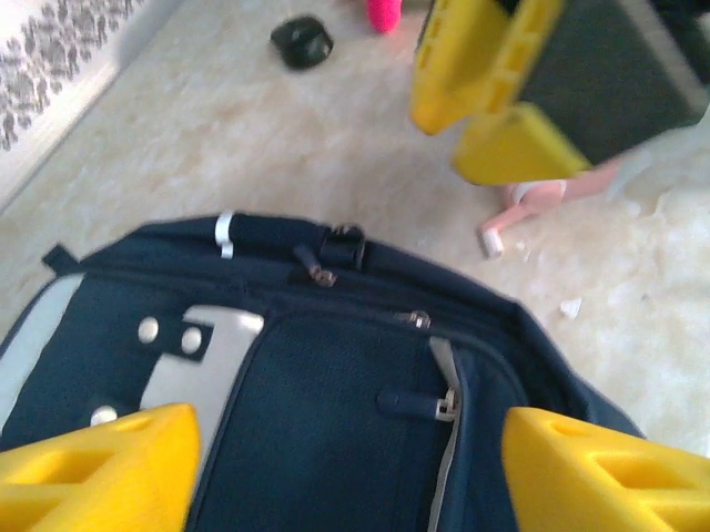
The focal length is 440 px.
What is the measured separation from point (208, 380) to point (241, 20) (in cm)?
51.4

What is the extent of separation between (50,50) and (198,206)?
308 millimetres

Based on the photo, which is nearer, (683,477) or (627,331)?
(683,477)

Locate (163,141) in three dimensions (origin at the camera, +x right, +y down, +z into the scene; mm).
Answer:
(-209, -146, 493)

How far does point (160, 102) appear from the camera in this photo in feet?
1.75

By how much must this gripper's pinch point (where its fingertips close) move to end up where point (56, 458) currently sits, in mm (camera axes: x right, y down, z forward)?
(-49, -3, -23)

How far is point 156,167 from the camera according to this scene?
18.66 inches

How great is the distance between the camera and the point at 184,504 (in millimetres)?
88

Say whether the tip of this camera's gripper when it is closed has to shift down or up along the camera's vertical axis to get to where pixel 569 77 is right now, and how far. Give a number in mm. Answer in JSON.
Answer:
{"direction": "up", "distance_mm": 85}

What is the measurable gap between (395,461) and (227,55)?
20.54 inches

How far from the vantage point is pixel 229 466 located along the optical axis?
0.22 metres

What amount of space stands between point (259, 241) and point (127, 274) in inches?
3.89

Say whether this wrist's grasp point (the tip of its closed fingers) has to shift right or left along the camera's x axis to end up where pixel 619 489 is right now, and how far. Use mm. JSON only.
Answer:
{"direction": "right", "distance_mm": 37}

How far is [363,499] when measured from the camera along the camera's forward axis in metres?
0.20

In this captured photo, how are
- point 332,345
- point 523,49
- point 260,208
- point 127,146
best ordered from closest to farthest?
point 523,49, point 332,345, point 260,208, point 127,146

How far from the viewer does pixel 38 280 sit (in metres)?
0.44

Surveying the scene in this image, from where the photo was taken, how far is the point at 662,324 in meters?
0.27

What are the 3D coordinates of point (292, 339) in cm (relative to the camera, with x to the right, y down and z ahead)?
(-3.2, 4.1, 25.3)

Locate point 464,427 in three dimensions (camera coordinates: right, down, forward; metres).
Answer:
(0.053, 0.072, 0.198)

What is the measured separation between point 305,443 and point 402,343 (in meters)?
0.07

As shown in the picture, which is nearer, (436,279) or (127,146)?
(436,279)

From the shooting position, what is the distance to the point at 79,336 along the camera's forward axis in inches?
11.62

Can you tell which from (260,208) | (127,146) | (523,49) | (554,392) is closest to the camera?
(523,49)

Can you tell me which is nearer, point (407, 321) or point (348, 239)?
point (407, 321)

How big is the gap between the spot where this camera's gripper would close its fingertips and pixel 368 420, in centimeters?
13.2

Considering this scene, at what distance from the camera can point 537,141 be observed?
0.12m

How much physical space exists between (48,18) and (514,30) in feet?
1.98
